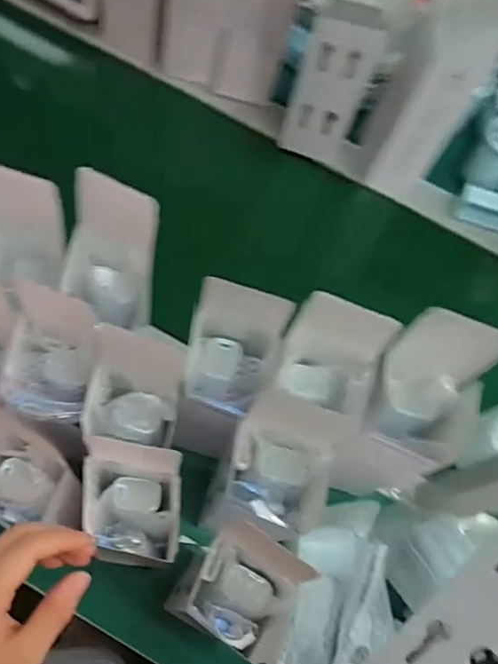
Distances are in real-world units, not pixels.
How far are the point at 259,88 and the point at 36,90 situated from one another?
1.340 ft

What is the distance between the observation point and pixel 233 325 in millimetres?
507

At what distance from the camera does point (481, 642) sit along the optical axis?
0.274 meters

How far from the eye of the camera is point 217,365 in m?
0.502

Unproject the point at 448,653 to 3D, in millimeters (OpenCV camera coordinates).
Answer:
(108, 173, 276)

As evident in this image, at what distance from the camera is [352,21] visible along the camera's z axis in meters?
0.686

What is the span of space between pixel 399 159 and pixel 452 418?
385 millimetres

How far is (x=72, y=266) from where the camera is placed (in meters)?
0.489

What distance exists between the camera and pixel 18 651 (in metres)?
0.224

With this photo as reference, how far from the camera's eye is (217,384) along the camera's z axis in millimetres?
510

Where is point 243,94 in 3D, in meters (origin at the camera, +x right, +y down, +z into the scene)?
(-0.024, -0.275, 0.834)

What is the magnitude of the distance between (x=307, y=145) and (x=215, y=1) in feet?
0.608

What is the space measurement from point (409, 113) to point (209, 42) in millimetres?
254

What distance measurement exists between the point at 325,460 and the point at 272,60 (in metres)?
0.543

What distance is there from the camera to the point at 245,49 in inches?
31.31

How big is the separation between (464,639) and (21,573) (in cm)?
23.8

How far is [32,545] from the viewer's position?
0.243 m

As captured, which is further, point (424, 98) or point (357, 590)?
point (424, 98)

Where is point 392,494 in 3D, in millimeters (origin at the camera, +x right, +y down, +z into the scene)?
(166, 200, 650)
